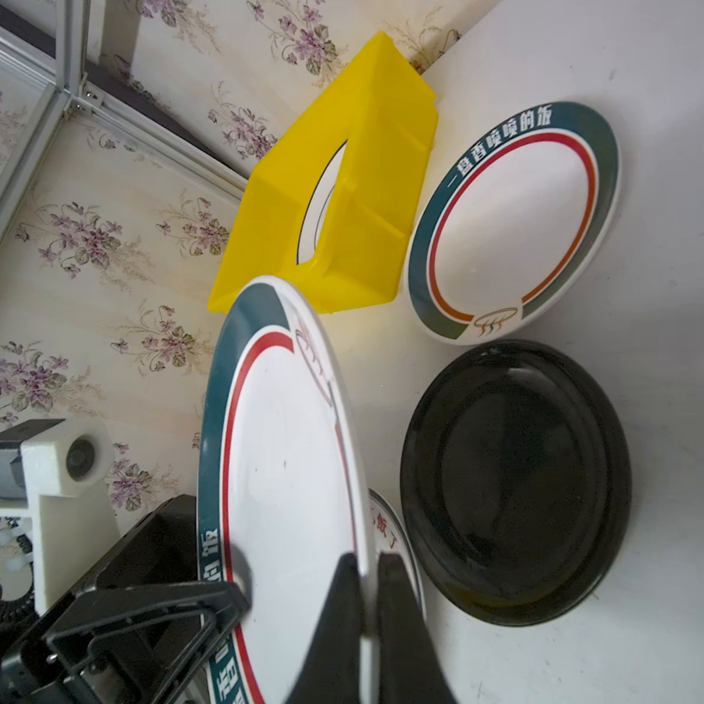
Prompt: Range to the lettered plate at <517, 216>?
Response: 29.5 centimetres.

Prompt: Can I get the width of the black plate at <517, 477>?
Response: 14.2 centimetres.

Prompt: Give an estimate of the distance between the black plate at <517, 477> and the lettered plate at <517, 216>.
Response: 17.7 centimetres.

Prompt: Identify whichever of the black plate at <517, 477> and the yellow plastic bin lies farther from the camera.
Response: The yellow plastic bin.

